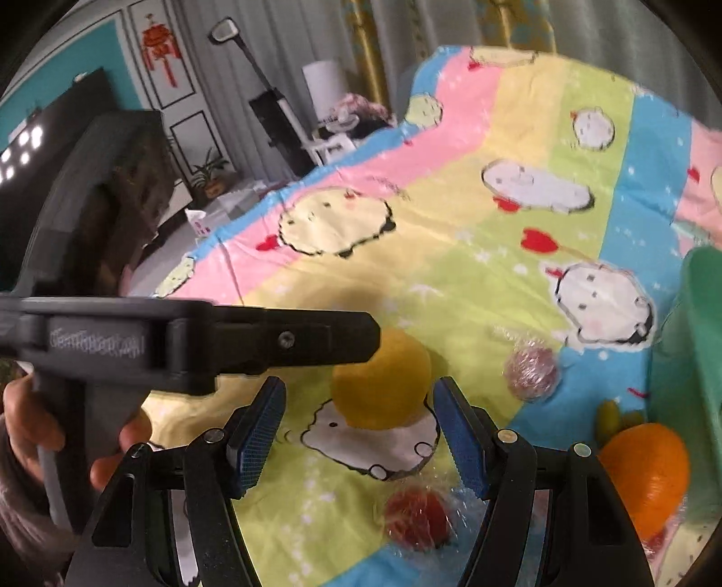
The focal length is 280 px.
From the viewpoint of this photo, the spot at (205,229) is 0.768 m away.
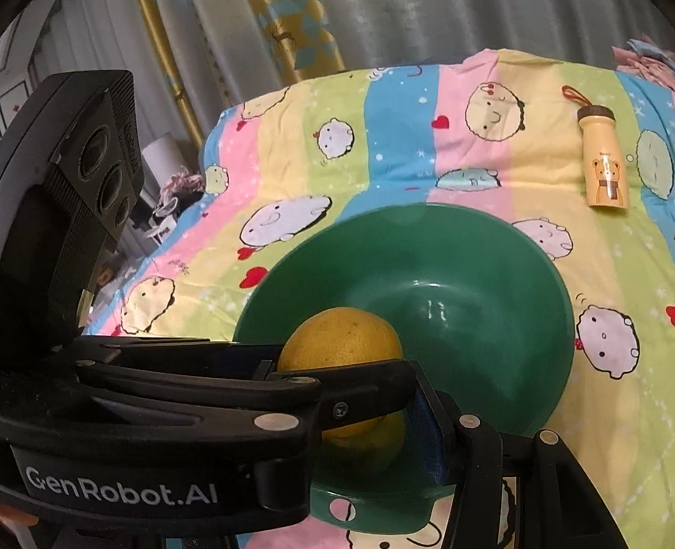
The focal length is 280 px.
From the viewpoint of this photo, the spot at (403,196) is 0.406 m away.
